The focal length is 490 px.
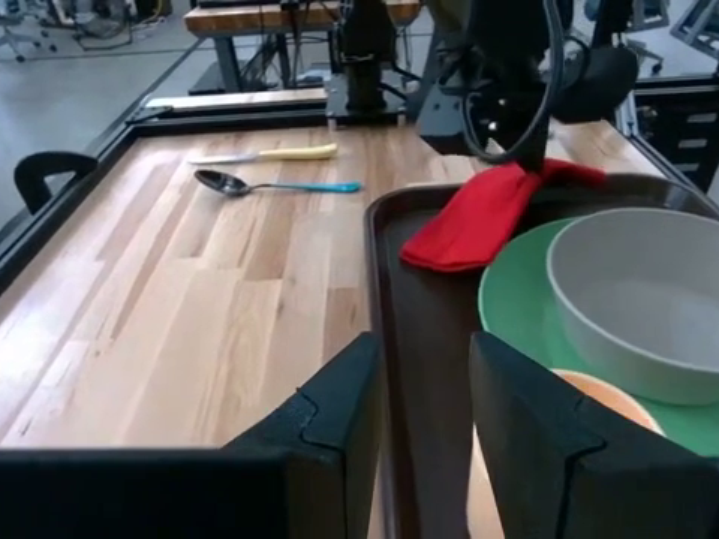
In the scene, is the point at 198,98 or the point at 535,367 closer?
the point at 535,367

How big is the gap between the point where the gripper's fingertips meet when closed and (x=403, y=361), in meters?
0.275

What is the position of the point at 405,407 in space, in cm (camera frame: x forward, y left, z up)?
(34.3, -3.3, -9.8)

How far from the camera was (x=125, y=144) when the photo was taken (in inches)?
29.88

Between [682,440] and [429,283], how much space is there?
0.231 meters

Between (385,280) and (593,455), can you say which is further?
(385,280)

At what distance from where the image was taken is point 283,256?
0.506m

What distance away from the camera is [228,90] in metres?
1.822

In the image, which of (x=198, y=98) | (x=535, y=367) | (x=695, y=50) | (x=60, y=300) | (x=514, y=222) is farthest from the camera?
(x=695, y=50)

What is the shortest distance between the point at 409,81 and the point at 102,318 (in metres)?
0.577

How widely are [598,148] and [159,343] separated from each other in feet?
1.929

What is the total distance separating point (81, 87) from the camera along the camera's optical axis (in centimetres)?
388.4

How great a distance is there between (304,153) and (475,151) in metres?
0.377

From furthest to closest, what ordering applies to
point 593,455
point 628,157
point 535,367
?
point 628,157, point 535,367, point 593,455

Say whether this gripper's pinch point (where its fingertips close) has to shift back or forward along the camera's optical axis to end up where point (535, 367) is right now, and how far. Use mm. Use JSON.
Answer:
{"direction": "back", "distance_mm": 24}

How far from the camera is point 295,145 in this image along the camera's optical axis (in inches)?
28.57

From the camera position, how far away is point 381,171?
2.091 feet

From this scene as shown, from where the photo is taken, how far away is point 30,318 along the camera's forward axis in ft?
1.508

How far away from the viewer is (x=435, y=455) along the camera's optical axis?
31.1 centimetres

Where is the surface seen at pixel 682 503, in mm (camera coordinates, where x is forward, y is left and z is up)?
(38, -27, -20)

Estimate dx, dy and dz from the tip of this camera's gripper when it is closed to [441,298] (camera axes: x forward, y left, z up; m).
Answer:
(0.322, -0.057, -0.006)

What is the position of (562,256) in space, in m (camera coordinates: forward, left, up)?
(0.367, -0.158, 0.010)

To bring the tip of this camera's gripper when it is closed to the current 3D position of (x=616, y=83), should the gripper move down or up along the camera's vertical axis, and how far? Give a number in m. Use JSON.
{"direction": "up", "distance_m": 0.147}

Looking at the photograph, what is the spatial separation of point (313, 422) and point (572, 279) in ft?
1.188

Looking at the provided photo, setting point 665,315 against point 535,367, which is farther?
point 665,315

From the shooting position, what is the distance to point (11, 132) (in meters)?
3.252
